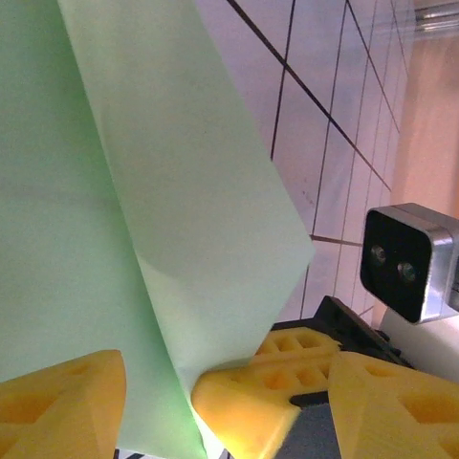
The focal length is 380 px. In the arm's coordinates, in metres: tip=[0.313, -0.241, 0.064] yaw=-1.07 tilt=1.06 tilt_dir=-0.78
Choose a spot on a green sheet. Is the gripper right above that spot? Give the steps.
Green sheet: at (32, 268)
Where the gripper would land: (77, 320)
Offset right in the picture ≈ -0.014 m
Offset up in the picture ≈ 0.021 m
Picture right, in the arm's axes = (cos(yaw), sin(yaw)) = (cos(-1.07), sin(-1.07)) = (0.480, -0.877)
Picture up, in the arm's axes = (-sin(yaw), cos(yaw)) = (0.877, 0.480)
Move = offset right · picture right + offset up · picture up = -0.014 · (0.480, -0.877) + 0.021 · (0.877, 0.480) = (0.012, 0.022) m
Target = tip + move = (0.313, -0.241) + (0.012, 0.022) = (0.325, -0.219) m
Length of the move = √(0.012² + 0.022²) = 0.025 m
Lined up (within 0.02 m)? 0.025 ≥ 0.02, so no
